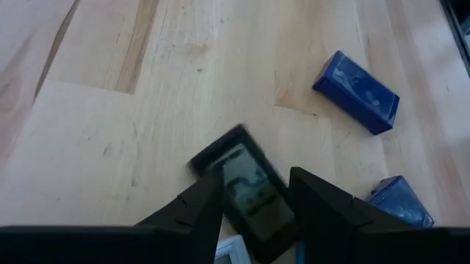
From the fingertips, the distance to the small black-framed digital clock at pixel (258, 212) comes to 1.0 in.
